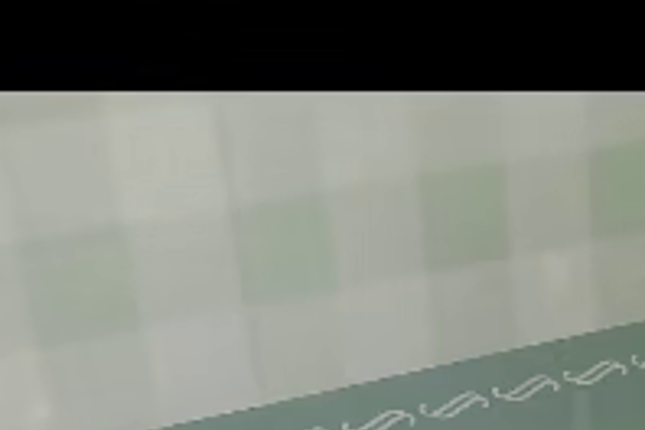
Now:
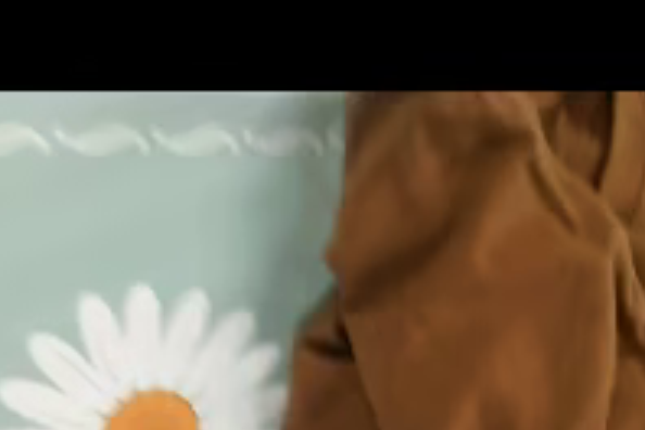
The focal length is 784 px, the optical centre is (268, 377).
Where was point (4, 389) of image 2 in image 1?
out of view
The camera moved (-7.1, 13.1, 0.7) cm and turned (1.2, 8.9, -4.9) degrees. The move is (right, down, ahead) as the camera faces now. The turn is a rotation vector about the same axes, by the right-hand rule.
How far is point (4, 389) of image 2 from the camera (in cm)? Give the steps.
In image 1: out of view, so can't triangulate
Depth ≈ 27.4 cm
